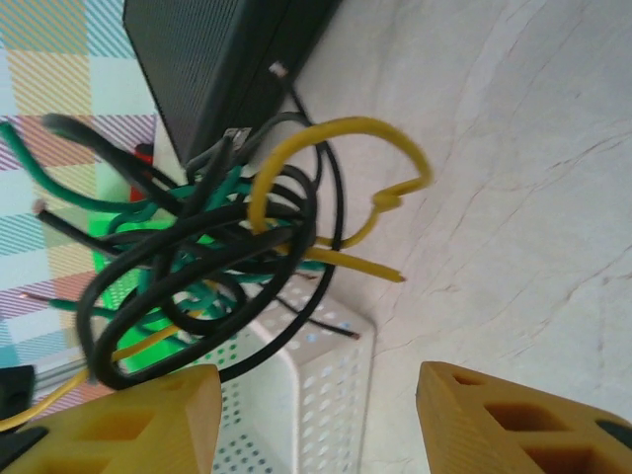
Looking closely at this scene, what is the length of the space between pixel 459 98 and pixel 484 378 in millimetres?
171

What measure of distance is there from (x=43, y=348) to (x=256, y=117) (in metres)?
0.856

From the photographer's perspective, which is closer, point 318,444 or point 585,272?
point 585,272

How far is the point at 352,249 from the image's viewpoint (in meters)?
0.299

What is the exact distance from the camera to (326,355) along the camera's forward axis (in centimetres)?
25.7

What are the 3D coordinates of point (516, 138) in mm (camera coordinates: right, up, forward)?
(101, 49, 189)

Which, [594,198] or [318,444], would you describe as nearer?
[594,198]

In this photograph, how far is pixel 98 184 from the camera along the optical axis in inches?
25.63

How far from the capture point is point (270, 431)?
482 millimetres

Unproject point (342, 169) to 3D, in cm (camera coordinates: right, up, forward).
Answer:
(2.3, 5.1, 29.0)

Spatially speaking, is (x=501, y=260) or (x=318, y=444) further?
(x=318, y=444)

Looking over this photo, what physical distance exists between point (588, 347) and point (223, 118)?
276 mm

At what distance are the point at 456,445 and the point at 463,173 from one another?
0.571ft

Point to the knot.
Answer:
(212, 247)

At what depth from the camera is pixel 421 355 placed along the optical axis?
0.877ft

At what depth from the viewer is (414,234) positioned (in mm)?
250

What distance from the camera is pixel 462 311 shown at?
234 mm

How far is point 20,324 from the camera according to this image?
77.6cm
